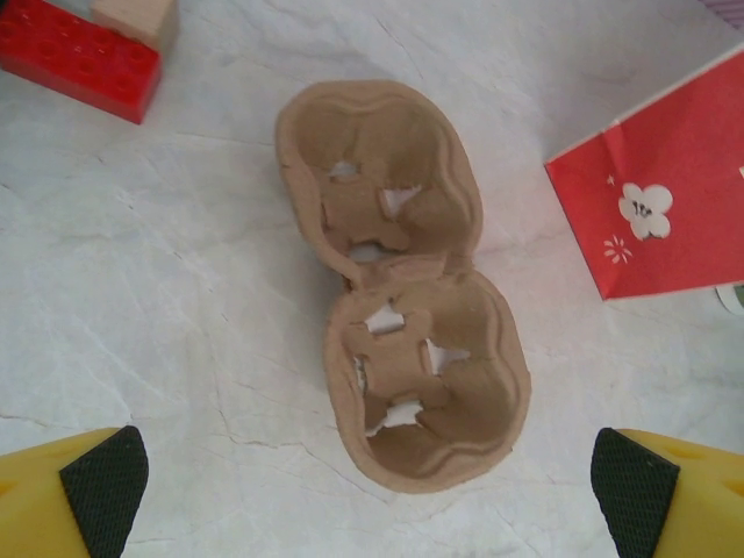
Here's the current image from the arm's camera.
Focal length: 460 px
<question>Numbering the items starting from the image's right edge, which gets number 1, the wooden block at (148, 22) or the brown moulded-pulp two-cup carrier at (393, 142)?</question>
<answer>the brown moulded-pulp two-cup carrier</answer>
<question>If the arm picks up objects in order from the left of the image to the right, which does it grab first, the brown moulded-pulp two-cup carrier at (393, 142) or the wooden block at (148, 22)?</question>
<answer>the wooden block</answer>
